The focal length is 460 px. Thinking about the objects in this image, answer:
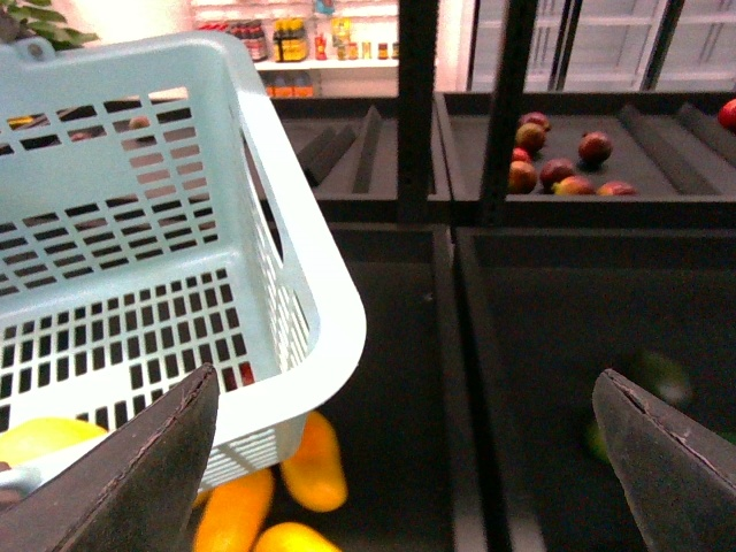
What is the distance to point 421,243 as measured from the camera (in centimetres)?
78.8

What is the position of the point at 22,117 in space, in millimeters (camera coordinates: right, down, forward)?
(-247, -117, 323)

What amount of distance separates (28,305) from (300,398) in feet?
1.206

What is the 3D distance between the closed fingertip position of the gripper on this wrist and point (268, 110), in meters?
0.208

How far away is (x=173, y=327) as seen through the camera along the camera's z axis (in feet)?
1.292

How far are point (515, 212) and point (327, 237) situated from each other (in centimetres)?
66.6

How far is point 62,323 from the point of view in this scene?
395mm

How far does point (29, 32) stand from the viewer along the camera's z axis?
289 mm

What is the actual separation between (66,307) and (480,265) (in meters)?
0.629

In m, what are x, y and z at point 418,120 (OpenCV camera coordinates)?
(0.071, -0.230, 0.651)

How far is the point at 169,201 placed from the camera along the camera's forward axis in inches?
14.77

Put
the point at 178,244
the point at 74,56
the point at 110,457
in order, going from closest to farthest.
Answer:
the point at 110,457, the point at 74,56, the point at 178,244

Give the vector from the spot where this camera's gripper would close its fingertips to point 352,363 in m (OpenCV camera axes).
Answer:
(-0.014, 0.007, 0.064)

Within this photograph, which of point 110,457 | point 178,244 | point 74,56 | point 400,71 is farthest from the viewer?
point 400,71

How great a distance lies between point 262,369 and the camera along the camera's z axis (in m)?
0.366

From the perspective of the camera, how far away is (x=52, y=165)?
12.82 inches

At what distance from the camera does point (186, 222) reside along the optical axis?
1.299ft

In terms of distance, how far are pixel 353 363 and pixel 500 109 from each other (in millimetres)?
620

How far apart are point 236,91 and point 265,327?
189 mm

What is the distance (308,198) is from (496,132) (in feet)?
1.846

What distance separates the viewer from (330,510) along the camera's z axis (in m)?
0.434

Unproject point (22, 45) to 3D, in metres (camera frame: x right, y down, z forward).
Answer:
(-0.215, -0.147, 0.282)

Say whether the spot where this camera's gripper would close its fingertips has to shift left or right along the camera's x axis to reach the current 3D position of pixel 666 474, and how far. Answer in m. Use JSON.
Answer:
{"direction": "right", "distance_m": 0.044}

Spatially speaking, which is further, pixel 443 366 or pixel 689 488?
pixel 443 366

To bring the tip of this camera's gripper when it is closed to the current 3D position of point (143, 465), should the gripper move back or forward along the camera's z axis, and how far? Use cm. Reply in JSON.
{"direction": "back", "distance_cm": 2.9}

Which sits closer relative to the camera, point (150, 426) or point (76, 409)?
point (150, 426)

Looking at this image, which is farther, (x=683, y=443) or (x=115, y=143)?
(x=115, y=143)
